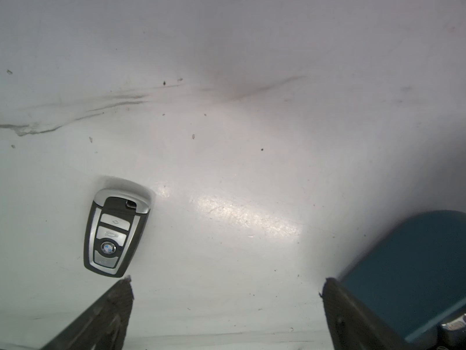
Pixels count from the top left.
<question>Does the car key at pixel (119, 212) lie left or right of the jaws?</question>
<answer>left</answer>
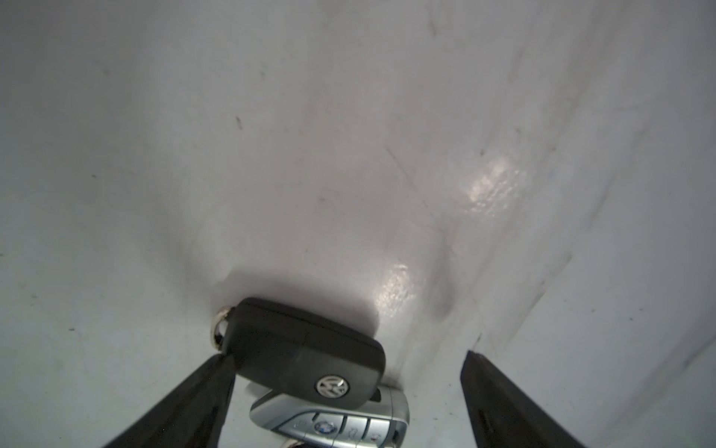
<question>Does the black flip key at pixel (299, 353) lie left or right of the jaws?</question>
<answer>left</answer>
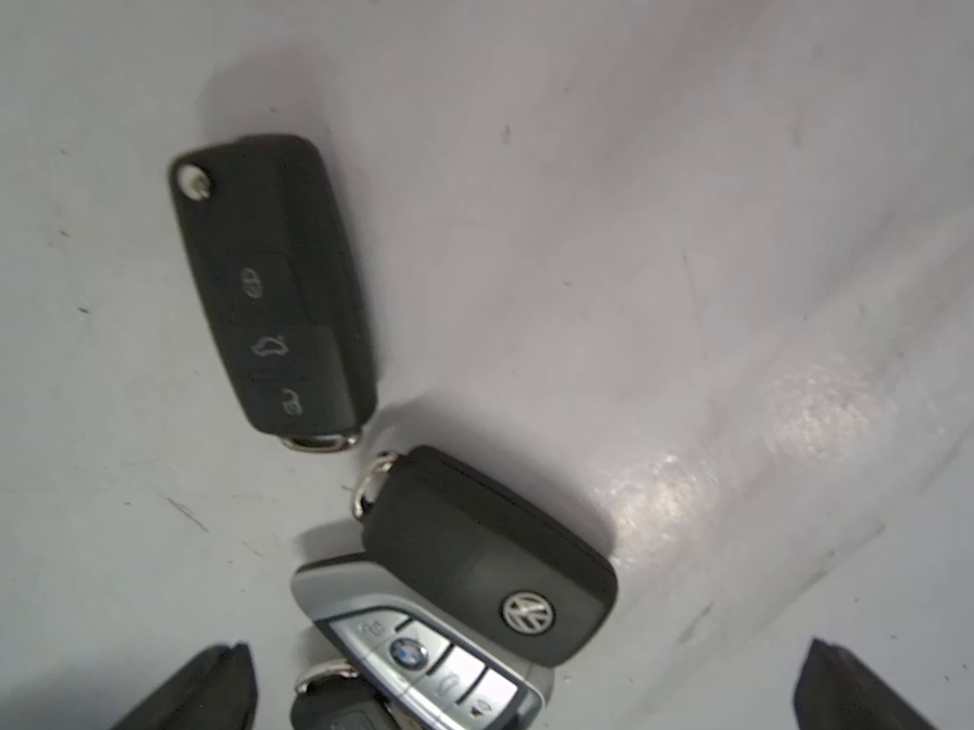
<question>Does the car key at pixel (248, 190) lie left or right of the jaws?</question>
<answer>left</answer>
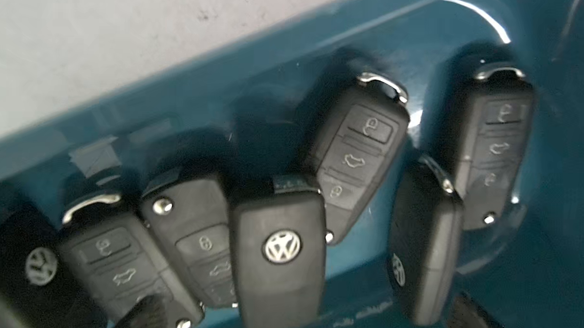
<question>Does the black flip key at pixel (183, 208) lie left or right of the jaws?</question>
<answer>left</answer>
